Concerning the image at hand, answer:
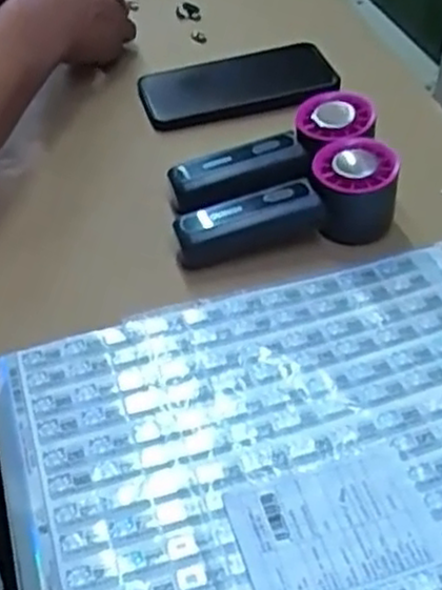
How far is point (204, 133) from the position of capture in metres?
0.670

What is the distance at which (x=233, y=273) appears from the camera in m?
0.538

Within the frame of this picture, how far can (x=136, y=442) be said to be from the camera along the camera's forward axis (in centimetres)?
45.1

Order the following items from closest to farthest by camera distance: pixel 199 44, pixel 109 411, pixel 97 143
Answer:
1. pixel 109 411
2. pixel 97 143
3. pixel 199 44

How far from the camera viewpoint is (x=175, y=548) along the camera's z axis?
0.405 metres

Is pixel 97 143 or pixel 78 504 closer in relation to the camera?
pixel 78 504

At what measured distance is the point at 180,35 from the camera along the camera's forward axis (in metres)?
0.798

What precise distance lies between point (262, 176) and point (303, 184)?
0.123 ft

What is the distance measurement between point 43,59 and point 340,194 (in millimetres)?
304

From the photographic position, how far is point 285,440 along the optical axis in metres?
0.453

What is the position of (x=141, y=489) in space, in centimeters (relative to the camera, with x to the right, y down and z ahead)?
(-4.4, 10.7, 42.9)

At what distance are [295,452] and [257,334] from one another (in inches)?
3.43

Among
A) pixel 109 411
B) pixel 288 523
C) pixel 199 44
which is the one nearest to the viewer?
pixel 288 523

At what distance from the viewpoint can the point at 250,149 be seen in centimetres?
57.9

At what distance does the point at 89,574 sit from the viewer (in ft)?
1.306

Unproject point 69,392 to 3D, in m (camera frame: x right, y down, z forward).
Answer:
(-0.092, 0.060, 0.472)

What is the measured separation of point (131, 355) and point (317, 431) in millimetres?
123

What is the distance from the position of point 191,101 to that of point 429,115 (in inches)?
8.19

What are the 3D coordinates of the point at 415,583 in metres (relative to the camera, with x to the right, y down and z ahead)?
(0.095, 0.142, 0.392)

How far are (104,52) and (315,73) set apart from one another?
7.72 inches

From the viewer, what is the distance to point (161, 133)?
2.205 feet

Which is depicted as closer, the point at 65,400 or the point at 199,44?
the point at 65,400
